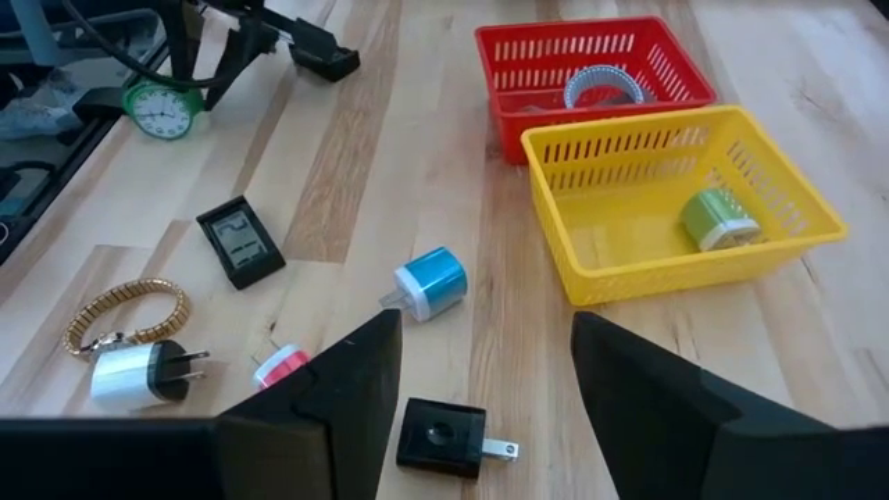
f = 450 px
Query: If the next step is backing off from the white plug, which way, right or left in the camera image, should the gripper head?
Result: right
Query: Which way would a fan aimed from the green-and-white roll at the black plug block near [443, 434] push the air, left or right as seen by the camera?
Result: left
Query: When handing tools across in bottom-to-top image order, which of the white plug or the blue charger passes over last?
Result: the blue charger
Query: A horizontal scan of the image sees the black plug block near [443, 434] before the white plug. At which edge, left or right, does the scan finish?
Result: left
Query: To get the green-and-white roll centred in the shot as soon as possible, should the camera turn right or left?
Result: right
